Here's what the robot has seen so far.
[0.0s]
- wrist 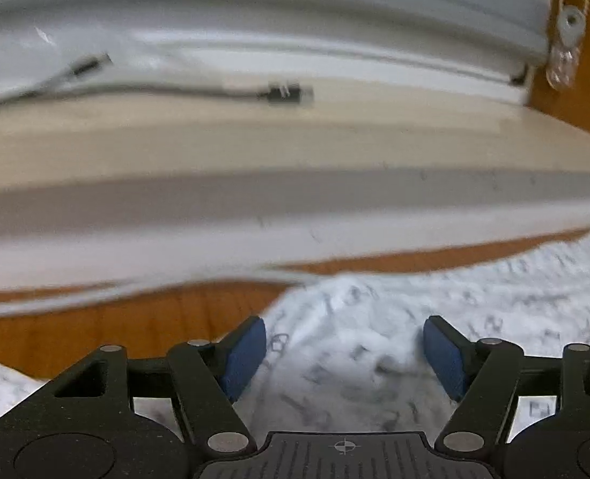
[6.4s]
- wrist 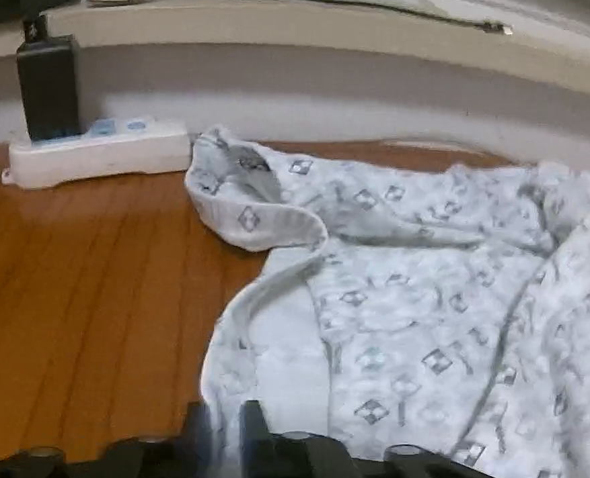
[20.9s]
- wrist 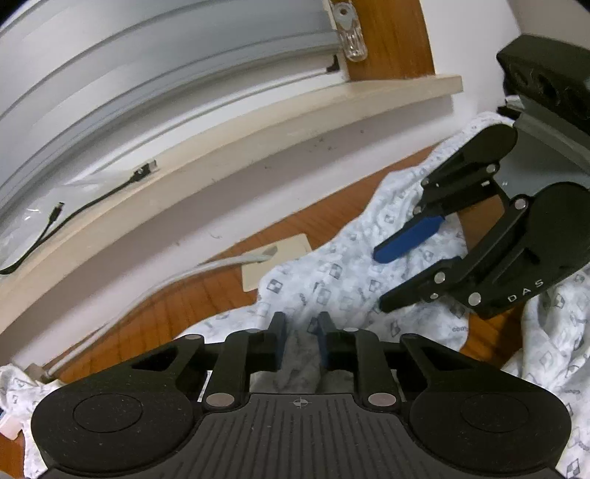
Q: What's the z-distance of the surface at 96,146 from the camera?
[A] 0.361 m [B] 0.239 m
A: B
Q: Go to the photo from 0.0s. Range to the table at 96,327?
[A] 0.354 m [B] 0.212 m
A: B
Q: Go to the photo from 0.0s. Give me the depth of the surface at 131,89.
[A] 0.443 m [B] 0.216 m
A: B
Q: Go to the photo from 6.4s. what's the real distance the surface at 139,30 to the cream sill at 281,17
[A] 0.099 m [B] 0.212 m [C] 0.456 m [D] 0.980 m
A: A
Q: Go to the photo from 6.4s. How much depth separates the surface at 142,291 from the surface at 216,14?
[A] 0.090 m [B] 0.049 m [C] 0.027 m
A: A
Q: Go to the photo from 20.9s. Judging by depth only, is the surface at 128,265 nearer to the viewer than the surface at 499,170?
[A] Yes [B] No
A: B
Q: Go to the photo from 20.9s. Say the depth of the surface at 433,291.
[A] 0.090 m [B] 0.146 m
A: B
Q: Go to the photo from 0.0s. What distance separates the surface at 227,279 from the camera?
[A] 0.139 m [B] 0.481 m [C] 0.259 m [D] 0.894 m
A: C
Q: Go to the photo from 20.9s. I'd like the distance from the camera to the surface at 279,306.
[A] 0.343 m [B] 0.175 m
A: B
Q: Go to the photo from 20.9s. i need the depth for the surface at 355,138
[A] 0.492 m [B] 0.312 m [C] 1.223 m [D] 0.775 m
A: B
